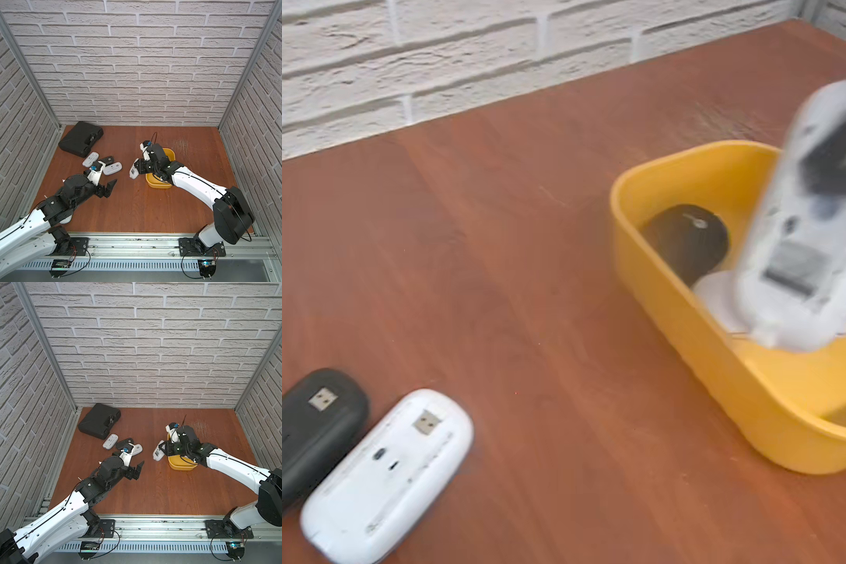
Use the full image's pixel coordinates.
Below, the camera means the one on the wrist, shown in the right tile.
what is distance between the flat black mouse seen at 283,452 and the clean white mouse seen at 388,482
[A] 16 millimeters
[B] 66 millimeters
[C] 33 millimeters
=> B
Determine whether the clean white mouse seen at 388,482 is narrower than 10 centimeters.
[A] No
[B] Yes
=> B
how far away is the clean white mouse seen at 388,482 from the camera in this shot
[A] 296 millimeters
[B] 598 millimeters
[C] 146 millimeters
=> A
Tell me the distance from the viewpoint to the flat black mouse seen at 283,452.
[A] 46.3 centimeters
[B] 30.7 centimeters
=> B
